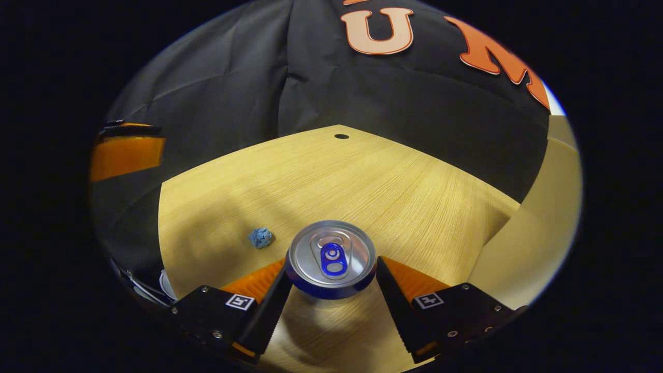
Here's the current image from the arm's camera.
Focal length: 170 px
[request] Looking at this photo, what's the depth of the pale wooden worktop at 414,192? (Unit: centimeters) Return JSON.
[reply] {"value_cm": 31.6}
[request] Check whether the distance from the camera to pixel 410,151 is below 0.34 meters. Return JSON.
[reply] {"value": false}
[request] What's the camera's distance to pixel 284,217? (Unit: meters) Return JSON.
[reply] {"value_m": 0.251}
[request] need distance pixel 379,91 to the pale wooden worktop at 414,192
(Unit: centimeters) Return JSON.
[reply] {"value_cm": 41.0}
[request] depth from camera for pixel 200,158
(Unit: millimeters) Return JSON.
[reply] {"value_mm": 642}
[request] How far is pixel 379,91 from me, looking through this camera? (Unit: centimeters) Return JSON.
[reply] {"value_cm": 45.1}
